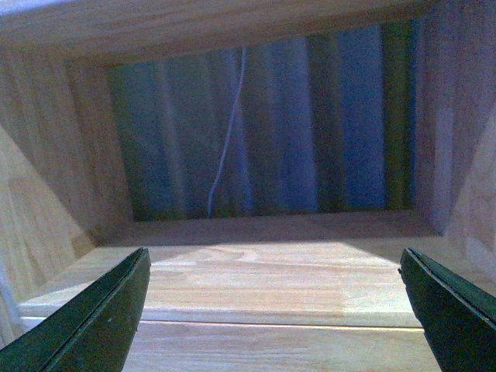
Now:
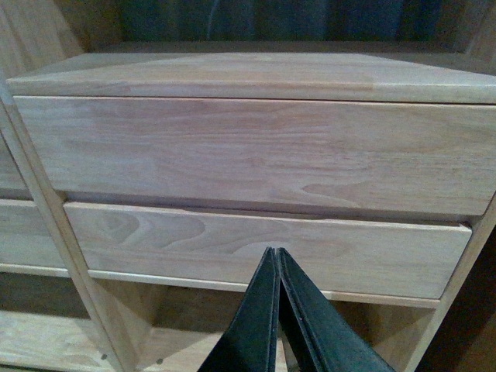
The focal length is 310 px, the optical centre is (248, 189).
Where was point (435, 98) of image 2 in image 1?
[408, 323]
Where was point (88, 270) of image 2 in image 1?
out of view
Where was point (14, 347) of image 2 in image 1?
out of view
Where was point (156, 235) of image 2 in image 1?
out of view
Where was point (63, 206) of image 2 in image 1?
out of view
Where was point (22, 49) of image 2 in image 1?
[36, 270]
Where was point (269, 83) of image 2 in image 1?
[244, 310]
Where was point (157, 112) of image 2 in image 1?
[144, 333]
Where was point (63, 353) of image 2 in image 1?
out of view
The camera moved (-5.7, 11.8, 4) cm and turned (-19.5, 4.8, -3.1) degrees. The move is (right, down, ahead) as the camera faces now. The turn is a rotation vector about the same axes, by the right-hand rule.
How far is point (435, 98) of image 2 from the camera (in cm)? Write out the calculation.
In image 1: (408, 323)
Lens distortion: small
Without the rotation = (408, 323) rotated by (19.5, -4.8, 3.1) degrees = (361, 214)
Parallax in y = 214 - 98 = 116 px
Pixels from centre = 214 - 189 = 25 px
Depth = (focal length × move down - pixels from centre × move ahead) / parallax = (310 × 11.8 - 25 × 4) / 116 = (3658 - 100) / 116 = 3558 / 116 = 30.7 cm
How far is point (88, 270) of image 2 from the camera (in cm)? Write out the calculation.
In image 1: out of view, so can't triangulate
Depth ≈ 51.5 cm
